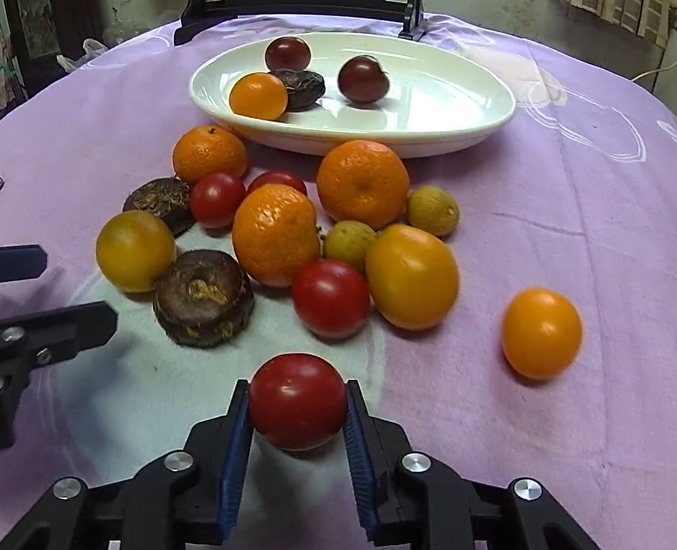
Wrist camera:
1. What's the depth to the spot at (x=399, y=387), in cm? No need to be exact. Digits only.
14
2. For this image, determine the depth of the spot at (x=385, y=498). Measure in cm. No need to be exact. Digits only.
7
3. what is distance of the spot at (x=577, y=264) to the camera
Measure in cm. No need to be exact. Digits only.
18
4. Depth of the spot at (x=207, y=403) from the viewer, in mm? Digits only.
130
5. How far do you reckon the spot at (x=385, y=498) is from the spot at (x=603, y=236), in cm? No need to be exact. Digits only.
22
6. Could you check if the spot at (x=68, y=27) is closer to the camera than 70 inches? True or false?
true
